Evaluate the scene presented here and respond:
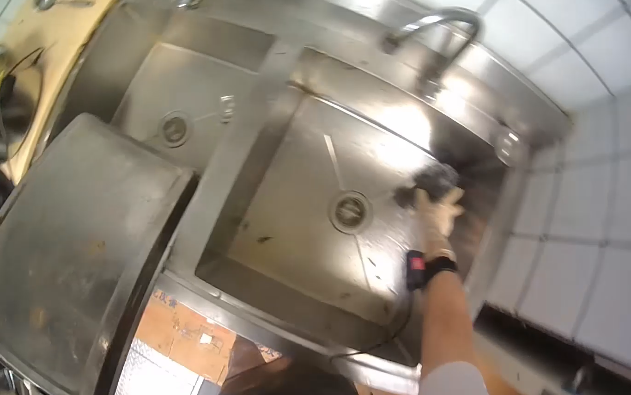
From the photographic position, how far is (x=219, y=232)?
2.329 feet

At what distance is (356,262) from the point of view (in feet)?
2.429

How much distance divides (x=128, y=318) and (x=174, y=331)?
101.6 cm

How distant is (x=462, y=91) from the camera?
1.584 ft

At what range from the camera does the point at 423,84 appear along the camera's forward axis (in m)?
0.491

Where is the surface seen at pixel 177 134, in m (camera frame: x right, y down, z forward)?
(-0.399, -0.184, 0.744)

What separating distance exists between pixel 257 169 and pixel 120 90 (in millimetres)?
558

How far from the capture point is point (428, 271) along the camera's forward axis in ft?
1.417

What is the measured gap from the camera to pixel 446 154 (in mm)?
724

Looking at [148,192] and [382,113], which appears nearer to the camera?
[148,192]

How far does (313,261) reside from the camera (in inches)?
29.28

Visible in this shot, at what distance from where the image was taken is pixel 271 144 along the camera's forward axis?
716 millimetres

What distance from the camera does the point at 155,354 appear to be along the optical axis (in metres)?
1.149

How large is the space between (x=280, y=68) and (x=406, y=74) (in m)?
0.255

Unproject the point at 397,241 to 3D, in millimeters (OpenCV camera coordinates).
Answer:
(225, 118, 750)

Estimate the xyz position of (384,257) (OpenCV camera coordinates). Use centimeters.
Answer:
(18.6, 16.1, 74.1)

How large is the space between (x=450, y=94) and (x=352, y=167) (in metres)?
0.331

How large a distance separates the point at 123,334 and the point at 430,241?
0.572 meters

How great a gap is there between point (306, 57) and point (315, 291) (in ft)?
1.878
